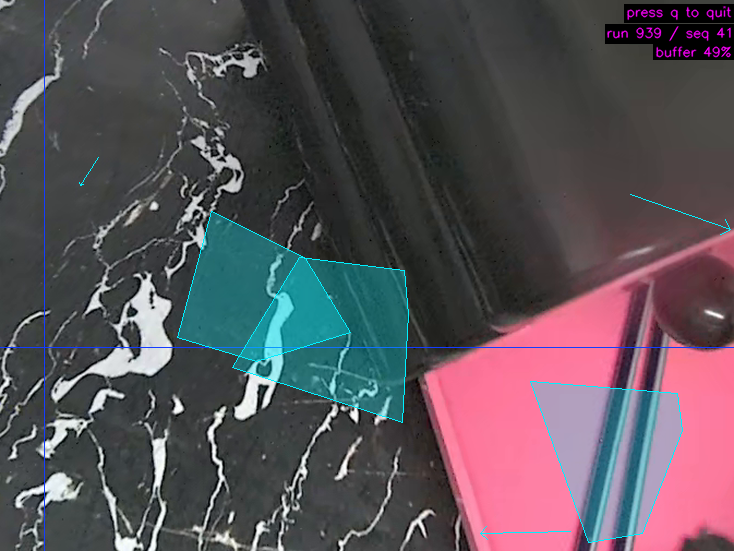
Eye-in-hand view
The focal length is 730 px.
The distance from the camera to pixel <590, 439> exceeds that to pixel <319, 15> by 82 mm.
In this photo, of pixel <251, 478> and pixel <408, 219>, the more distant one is pixel <251, 478>.
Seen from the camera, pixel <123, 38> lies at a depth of 336 mm.
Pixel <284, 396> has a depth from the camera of 314 mm.
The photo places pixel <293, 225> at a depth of 333 mm.
